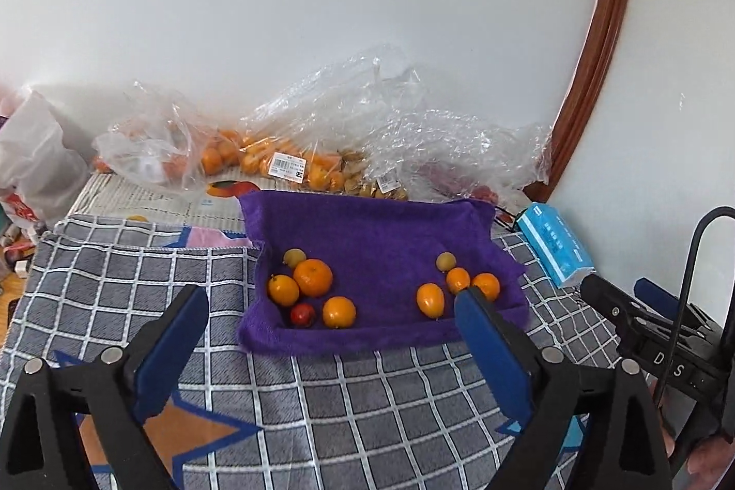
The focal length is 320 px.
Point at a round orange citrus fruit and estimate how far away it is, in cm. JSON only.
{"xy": [312, 275], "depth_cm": 31.8}
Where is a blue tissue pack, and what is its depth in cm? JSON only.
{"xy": [563, 257], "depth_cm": 41.0}
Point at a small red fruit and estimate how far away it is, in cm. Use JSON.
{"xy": [301, 315], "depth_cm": 29.0}
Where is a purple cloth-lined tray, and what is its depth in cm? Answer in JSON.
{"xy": [382, 247], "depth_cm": 41.8}
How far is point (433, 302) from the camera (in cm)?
32.8
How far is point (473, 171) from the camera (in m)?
0.478
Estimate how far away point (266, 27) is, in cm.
44.2
